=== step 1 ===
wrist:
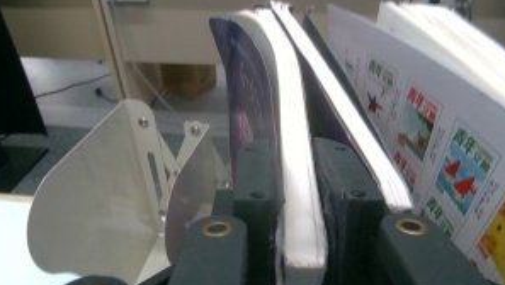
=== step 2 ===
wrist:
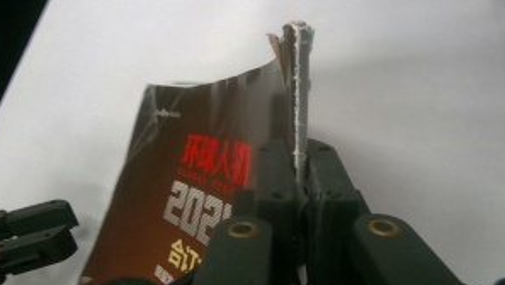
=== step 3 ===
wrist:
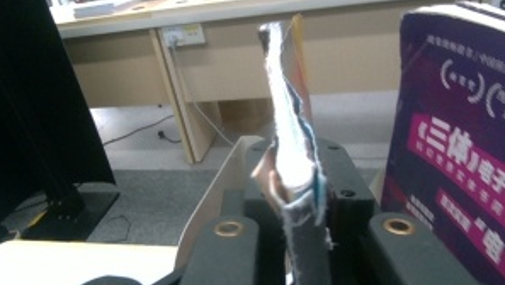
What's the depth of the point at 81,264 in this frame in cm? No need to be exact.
44 cm
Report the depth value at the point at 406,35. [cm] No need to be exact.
19 cm
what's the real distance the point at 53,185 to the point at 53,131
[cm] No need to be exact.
23 cm
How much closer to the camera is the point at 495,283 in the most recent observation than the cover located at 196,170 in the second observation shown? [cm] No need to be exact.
8 cm
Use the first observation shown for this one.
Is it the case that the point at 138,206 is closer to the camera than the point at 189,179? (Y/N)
N
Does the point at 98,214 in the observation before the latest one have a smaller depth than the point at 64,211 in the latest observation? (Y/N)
Y
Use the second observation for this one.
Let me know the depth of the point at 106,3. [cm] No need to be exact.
39 cm
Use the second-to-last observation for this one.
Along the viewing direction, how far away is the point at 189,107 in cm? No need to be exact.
25 cm
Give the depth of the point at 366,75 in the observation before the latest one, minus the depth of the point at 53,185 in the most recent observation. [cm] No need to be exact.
-131 cm
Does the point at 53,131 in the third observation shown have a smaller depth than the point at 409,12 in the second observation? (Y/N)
N
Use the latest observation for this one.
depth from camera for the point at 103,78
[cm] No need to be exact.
167 cm
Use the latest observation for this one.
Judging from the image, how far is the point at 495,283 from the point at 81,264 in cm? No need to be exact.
43 cm
